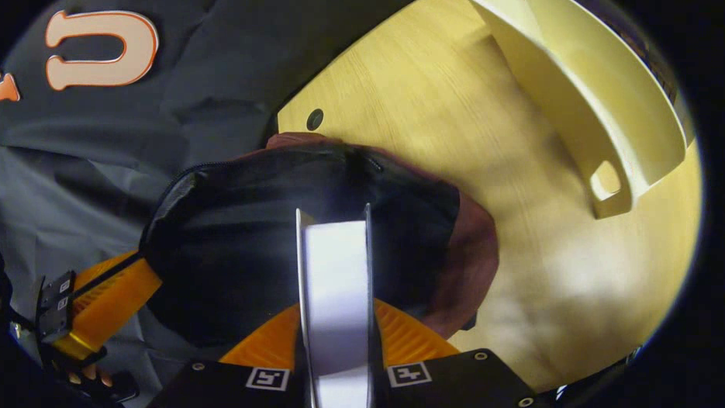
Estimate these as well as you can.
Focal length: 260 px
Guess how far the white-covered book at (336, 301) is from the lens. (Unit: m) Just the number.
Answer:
0.120
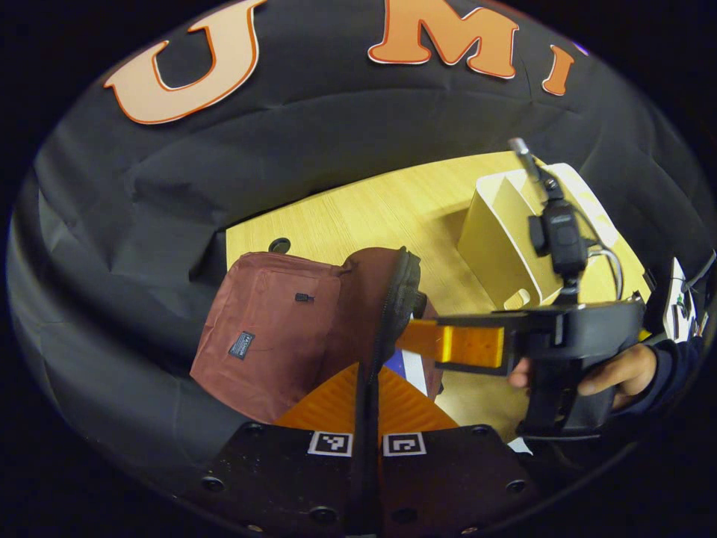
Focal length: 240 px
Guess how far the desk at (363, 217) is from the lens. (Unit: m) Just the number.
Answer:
0.540
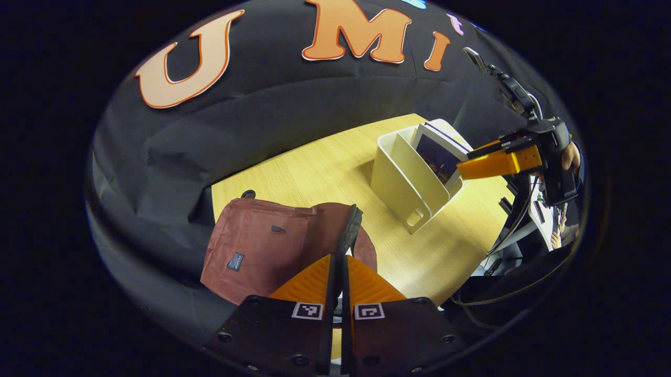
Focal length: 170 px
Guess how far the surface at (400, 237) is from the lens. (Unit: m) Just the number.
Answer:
0.413
